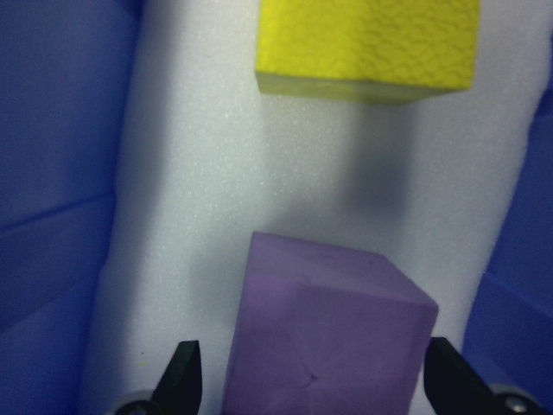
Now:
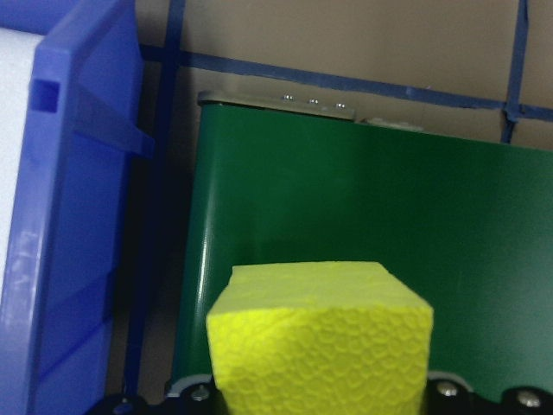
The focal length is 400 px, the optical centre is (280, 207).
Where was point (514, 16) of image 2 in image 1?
out of view
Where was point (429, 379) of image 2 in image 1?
on the gripper
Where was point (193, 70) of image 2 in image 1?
out of view
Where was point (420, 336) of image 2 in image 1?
moved
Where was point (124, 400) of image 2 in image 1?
on the gripper
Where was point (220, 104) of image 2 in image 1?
out of view
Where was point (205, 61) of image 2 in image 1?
out of view
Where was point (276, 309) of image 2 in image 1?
moved
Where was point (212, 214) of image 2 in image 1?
out of view
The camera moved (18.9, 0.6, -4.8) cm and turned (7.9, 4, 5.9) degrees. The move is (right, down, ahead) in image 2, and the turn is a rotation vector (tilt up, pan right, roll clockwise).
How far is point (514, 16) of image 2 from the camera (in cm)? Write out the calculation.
In image 1: out of view, so can't triangulate
Estimated depth ≈ 28.4 cm
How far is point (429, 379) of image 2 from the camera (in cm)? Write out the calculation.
In image 1: it moves with the camera, so can't triangulate
Estimated depth ≈ 11.5 cm
